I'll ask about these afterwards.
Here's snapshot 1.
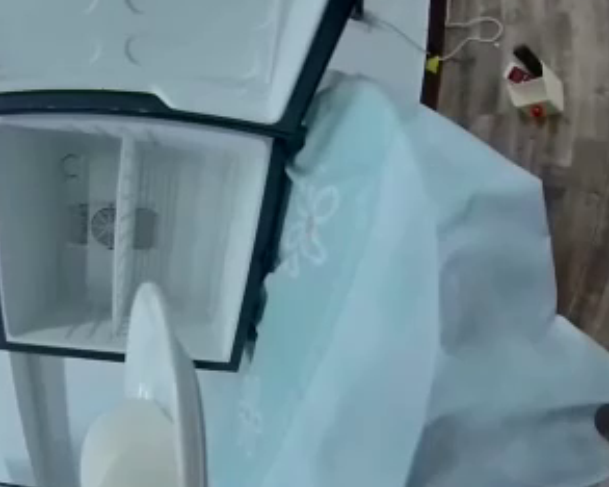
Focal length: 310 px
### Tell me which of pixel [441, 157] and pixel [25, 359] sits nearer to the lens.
It looks like pixel [441, 157] is nearer.

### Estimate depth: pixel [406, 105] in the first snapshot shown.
12.5 inches.

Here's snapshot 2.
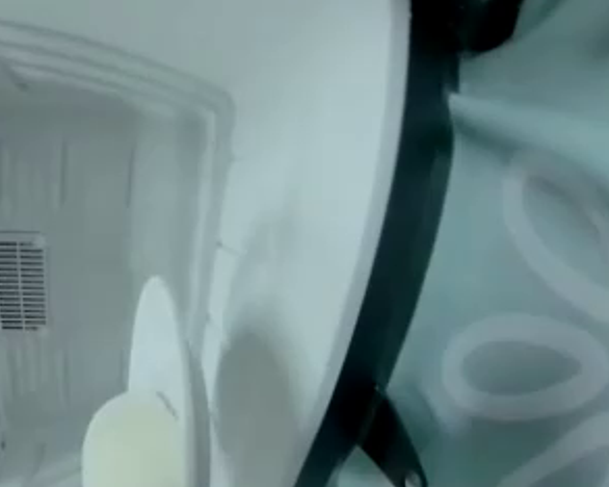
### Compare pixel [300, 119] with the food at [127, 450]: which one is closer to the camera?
It looks like the food at [127, 450] is nearer.

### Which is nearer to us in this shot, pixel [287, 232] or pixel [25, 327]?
Pixel [287, 232] sits closer.

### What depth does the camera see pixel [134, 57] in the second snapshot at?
Approximately 6.8 inches.

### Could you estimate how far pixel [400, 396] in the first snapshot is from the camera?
Pixel [400, 396] in the first snapshot sits about 8.4 inches away.

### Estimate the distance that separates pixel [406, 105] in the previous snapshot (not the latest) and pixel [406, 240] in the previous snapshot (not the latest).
I get 5.6 inches.

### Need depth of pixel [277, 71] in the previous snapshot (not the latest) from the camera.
The depth is 14.4 inches.

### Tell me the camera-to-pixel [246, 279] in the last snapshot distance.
It's 7.3 inches away.

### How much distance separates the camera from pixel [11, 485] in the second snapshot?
Approximately 5.2 inches.

